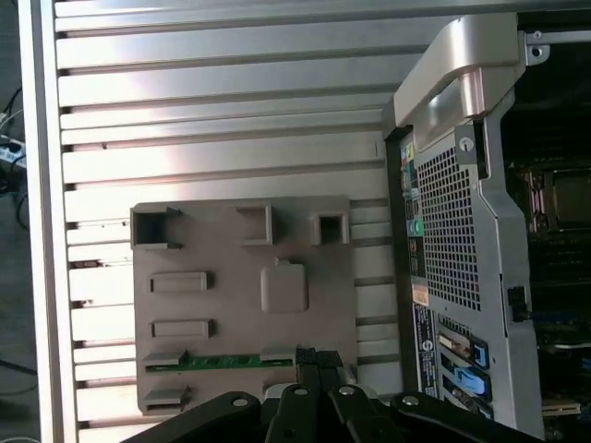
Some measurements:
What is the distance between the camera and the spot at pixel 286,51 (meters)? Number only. 0.378
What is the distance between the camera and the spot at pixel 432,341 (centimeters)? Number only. 34.9
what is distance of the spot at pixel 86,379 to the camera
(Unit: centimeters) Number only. 36.4
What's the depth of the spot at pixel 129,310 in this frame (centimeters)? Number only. 36.5
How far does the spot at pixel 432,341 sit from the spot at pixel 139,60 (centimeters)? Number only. 40.7
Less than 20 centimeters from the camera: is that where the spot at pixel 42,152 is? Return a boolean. false
